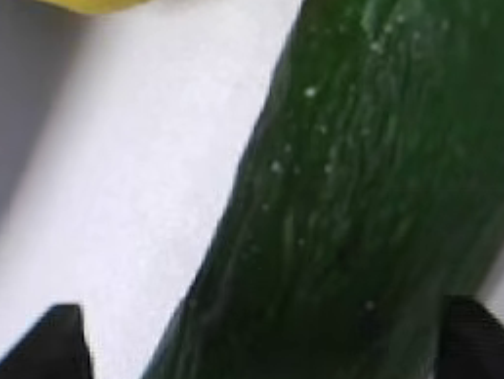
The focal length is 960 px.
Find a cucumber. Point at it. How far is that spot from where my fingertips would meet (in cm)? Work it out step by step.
Where the fingertips would meet: at (254, 366), depth ~ 12.1 cm
Cucumber: at (452, 24), depth ~ 12.6 cm
Ahead = object depth - fingertip depth = 12.6 - 12.1 = 0.5 cm
Right of the fingertips ~ 2.6 cm
Down from the fingertips ~ -4.4 cm
Distance = sqrt(ahead**2 + right**2 + down**2) = sqrt(0.5**2 + 2.6**2 + (-4.4)**2) = 5.1 cm
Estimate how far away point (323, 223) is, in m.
0.135
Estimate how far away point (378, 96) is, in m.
0.130
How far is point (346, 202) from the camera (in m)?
0.133
